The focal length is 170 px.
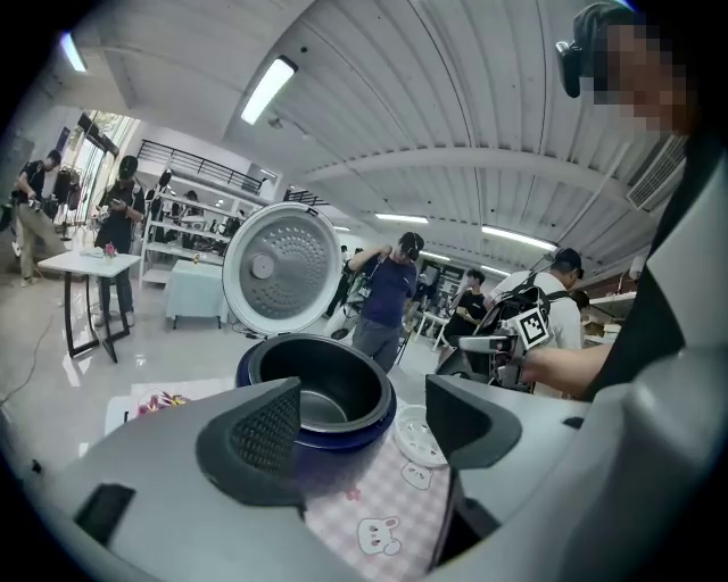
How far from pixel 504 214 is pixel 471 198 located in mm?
664

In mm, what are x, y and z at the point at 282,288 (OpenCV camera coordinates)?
(-159, -16, 327)

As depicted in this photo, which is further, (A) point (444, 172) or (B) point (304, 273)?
(A) point (444, 172)

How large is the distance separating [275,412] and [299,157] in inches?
151.93

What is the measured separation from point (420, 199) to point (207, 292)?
365.7 cm

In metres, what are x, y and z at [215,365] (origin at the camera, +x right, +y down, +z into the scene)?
(-1.300, 0.616, 1.197)

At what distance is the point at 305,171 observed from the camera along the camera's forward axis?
3121 mm

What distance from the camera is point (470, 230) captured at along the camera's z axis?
327.1cm

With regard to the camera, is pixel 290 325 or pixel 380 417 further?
pixel 290 325

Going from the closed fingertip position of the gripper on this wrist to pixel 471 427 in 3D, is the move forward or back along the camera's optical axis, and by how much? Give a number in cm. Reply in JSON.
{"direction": "back", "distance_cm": 6.1}

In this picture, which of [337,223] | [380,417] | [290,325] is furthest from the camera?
[337,223]

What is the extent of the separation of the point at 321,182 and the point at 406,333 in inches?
142.13

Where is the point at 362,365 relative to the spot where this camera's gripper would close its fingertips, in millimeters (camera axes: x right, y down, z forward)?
(-8, 95, 244)

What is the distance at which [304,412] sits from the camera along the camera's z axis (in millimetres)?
311

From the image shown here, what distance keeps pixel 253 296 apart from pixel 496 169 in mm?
2719

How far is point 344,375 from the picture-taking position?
36.8 cm

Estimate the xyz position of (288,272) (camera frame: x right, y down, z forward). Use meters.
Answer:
(-0.148, -0.048, 0.327)

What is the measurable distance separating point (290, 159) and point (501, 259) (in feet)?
18.353

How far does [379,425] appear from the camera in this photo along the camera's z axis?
0.203 m

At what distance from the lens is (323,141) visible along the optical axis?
2.059 metres

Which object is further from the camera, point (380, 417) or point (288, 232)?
point (288, 232)

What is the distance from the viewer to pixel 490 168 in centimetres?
155.3

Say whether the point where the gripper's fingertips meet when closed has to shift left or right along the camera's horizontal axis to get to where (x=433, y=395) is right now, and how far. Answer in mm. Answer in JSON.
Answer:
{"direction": "right", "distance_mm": 29}

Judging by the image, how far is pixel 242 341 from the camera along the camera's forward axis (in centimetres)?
170.0

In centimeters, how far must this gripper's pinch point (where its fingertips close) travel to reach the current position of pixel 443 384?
4.9

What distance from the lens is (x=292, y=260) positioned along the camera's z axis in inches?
12.89

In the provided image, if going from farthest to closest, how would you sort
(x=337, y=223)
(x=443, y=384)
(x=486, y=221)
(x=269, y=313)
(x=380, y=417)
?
1. (x=337, y=223)
2. (x=486, y=221)
3. (x=269, y=313)
4. (x=380, y=417)
5. (x=443, y=384)
